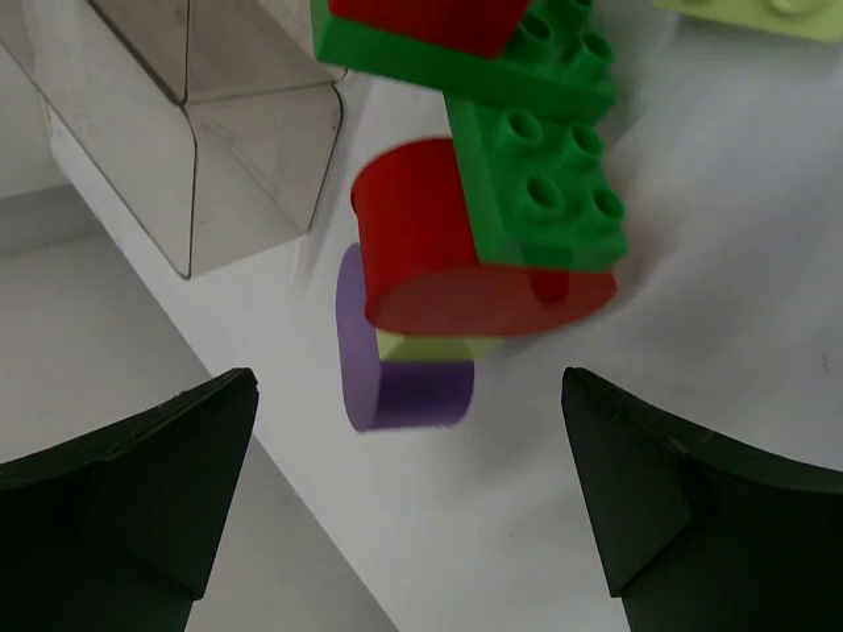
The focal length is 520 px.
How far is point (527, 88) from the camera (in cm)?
9.7
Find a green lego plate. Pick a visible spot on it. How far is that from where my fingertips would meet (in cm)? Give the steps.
Where the fingertips would meet: pixel (405, 379), depth ≈ 14.9 cm
Green lego plate: pixel (543, 204), depth ≈ 9.3 cm
Ahead = object depth - fingertip depth = 9.3 - 14.9 = -5.6 cm
Right of the fingertips ≈ 2.7 cm
Down from the fingertips ≈ -3.8 cm
Total distance = sqrt(ahead^2 + right^2 + down^2) = sqrt((-5.6)^2 + 2.7^2 + (-3.8)^2) = 7.3 cm
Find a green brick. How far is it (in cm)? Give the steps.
Pixel: (551, 71)
Opposite edges: (323, 61), (610, 61)
Size in the image = 610 - 323 = 287 px
Real size ≈ 5.5 cm
Depth = focal length * real size / size in the image = 520 * 5.5 / 287 = 10.0 cm
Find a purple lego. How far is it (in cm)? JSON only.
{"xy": [385, 394], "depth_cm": 14.8}
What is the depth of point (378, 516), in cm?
31.1
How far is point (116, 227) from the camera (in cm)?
43.5
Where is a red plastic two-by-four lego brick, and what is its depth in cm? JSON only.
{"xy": [476, 26], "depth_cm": 8.6}
